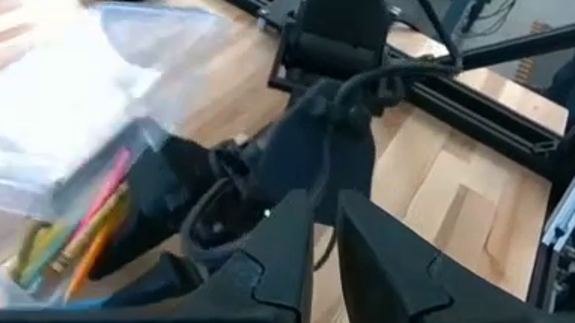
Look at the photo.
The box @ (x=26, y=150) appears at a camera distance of 42.9 cm.
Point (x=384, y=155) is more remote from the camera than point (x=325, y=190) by 28.0 cm.
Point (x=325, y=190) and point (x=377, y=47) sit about 11.9 cm from each other.
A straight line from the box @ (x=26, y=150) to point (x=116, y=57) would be 16.2 cm long.
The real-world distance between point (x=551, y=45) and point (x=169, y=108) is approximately 40.4 cm.
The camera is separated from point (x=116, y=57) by 54.3 cm.
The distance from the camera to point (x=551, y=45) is 49.8 cm.
